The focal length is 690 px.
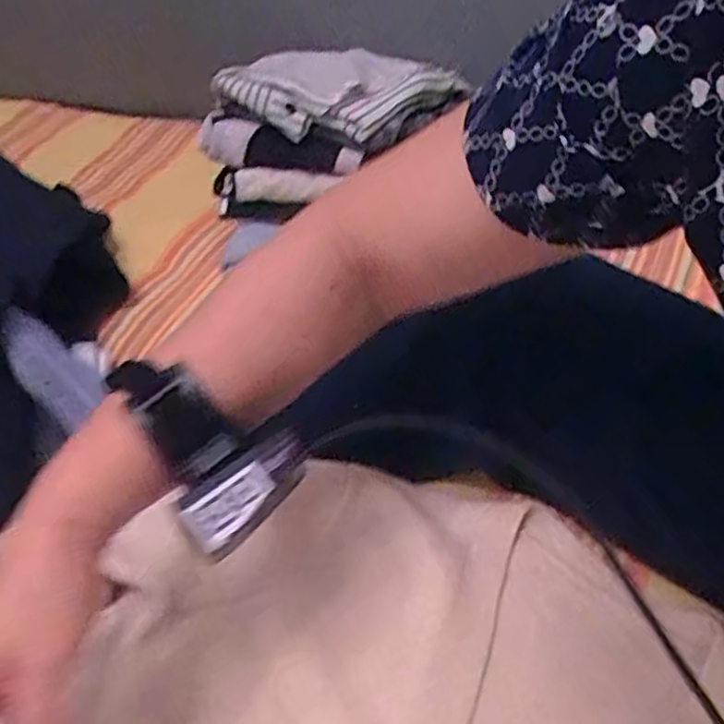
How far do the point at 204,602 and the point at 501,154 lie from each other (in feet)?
1.148

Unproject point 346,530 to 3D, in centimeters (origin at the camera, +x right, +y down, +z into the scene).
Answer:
(-1.1, 11.9, 48.7)

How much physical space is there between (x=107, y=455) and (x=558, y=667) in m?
0.299

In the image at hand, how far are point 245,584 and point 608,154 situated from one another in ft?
1.176

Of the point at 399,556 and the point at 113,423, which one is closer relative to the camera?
the point at 113,423

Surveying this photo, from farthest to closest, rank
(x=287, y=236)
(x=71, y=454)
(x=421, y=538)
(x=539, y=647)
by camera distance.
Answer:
(x=421, y=538), (x=539, y=647), (x=287, y=236), (x=71, y=454)

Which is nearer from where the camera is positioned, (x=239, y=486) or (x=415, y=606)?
(x=239, y=486)

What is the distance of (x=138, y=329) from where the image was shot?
71.4cm

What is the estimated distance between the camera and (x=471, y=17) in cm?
86.5

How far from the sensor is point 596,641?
44.0 cm

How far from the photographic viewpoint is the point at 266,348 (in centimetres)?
34.7

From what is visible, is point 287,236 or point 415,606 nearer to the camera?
point 287,236

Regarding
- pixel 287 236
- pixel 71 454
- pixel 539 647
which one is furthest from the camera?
pixel 539 647

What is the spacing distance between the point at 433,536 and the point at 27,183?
0.604m

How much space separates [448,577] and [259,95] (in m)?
0.501

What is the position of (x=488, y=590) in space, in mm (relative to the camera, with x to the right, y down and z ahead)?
(84, 152, 458)

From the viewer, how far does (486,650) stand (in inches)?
16.99

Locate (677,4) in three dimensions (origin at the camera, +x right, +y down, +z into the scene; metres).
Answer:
(0.098, -0.111, 0.215)

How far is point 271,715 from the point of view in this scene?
422 millimetres

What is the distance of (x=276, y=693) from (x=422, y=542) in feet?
0.438

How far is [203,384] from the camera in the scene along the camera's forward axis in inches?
13.27

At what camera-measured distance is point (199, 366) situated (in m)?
0.337

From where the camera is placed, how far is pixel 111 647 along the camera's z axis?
1.468 feet
